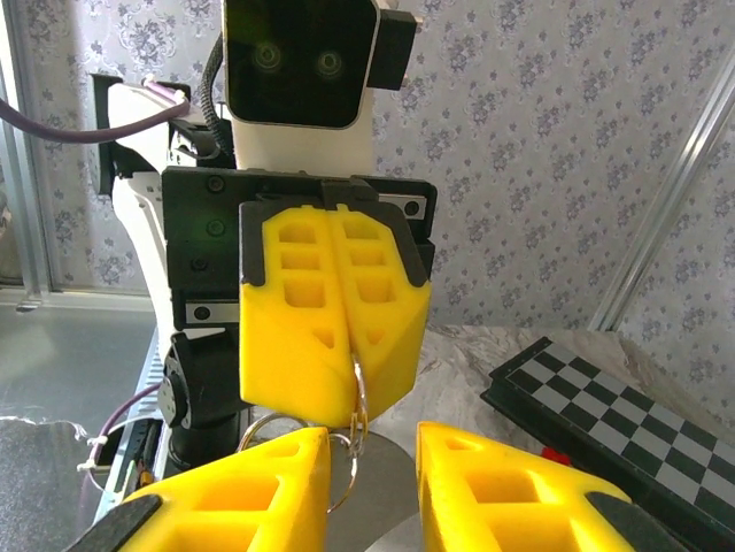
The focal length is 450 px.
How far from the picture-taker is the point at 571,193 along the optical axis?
785 mm

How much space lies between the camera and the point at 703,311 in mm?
765

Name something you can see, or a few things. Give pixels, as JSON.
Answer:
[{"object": "thin silvery keyring", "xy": [360, 389]}]

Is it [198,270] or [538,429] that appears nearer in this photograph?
[198,270]

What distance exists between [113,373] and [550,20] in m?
0.753

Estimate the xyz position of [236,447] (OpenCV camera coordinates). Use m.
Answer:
(-0.131, 0.168, 0.438)

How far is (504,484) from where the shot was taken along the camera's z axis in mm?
72

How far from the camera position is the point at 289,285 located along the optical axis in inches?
4.49

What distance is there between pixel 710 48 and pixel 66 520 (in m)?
1.041

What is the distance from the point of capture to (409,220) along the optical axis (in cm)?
18.2

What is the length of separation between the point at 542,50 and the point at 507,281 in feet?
1.290

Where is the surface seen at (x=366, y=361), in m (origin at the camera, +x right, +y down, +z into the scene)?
(0.000, 0.019, 0.101)

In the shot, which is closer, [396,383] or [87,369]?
[396,383]

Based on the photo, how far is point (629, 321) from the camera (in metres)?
0.906

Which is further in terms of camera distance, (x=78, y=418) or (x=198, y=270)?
(x=78, y=418)

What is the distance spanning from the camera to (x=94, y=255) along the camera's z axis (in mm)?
658

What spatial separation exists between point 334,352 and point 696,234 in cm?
90.9

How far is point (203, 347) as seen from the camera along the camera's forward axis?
389mm
